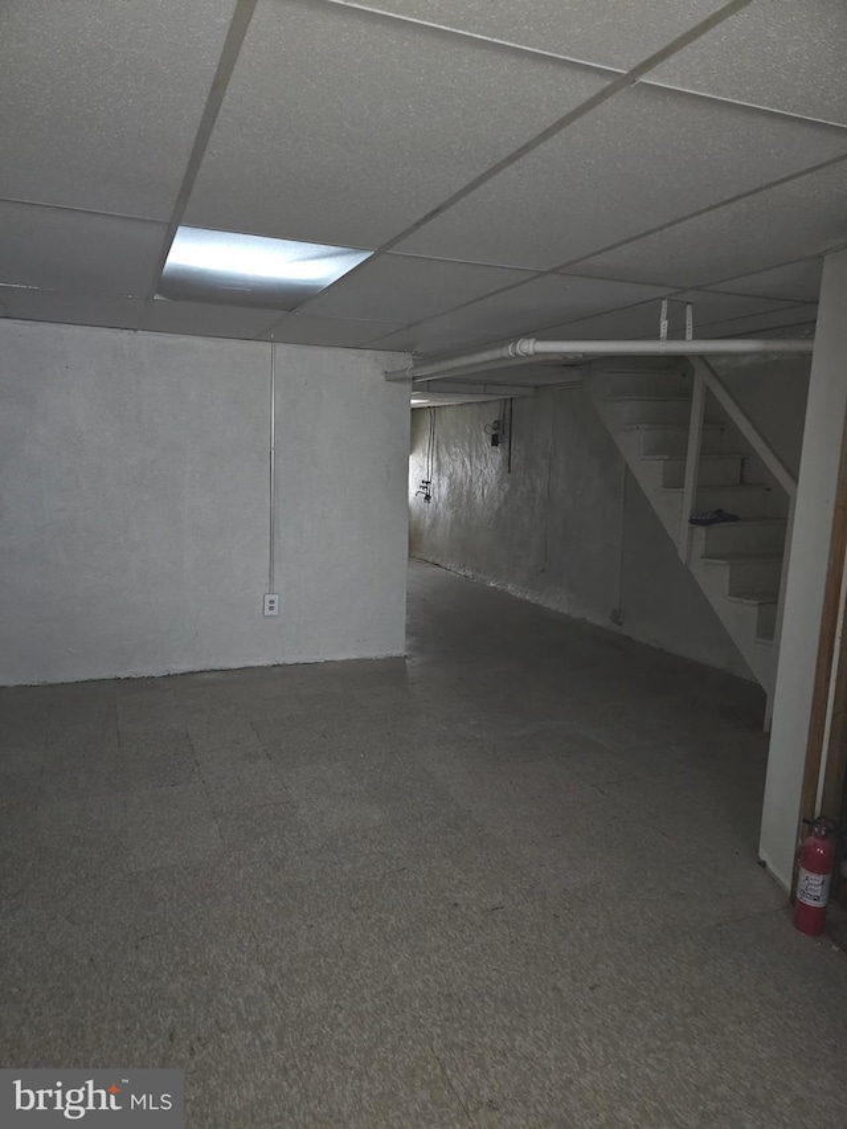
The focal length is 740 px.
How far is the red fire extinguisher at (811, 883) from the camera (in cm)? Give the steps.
Endpoints: (819, 817), (807, 935)
Actual size ≈ 36.9 cm
Size in the image = sqrt((819 - 807)^2 + (935 - 817)^2) = 119 px
Depth = focal length * actual size / size in the image = 740 * 36.9 / 119 = 229.5 cm
